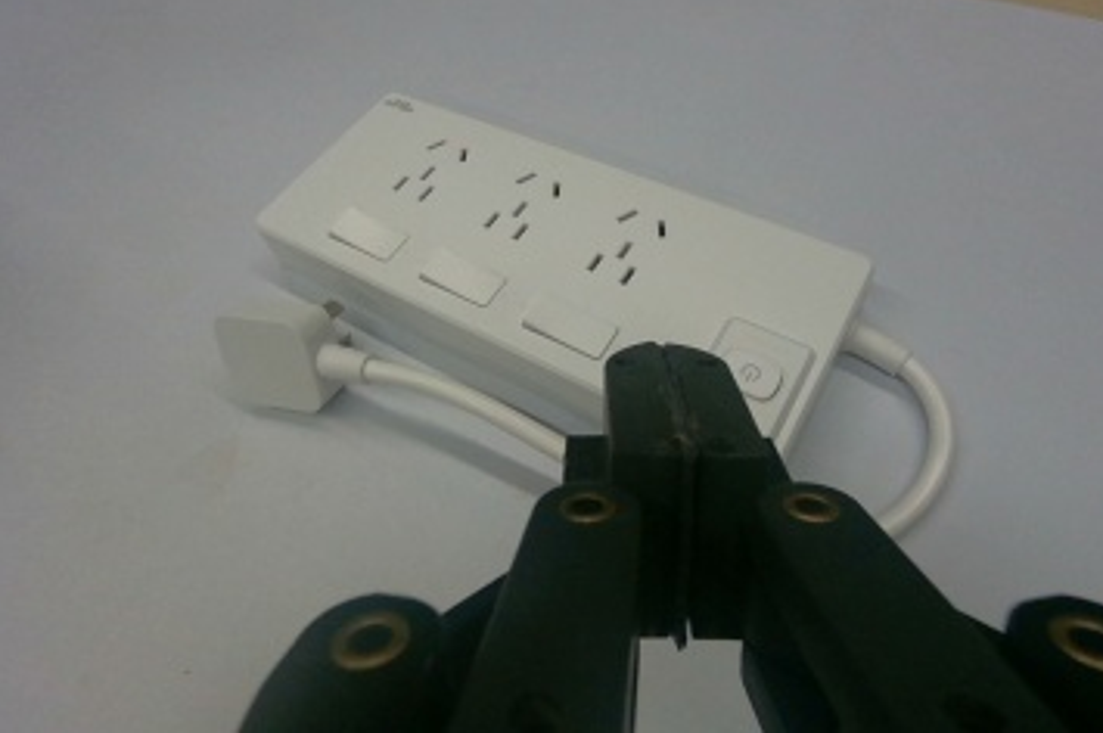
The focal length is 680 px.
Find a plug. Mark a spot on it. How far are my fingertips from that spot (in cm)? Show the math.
Where the fingertips would meet: at (655, 399), depth ≈ 11.2 cm
Plug: at (274, 333), depth ≈ 21.6 cm
Forward = object depth - fingertip depth = 21.6 - 11.2 = 10.4 cm
Right of the fingertips ≈ -11.3 cm
Down from the fingertips ≈ -1.5 cm
Distance = sqrt(forward^2 + right^2 + down^2) = sqrt(10.4^2 + (-11.3)^2 + (-1.5)^2) = 15.4 cm
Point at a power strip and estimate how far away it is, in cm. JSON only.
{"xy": [517, 259], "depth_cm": 23.5}
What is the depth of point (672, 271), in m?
0.23
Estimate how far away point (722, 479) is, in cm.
7.6
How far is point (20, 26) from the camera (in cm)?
39.5
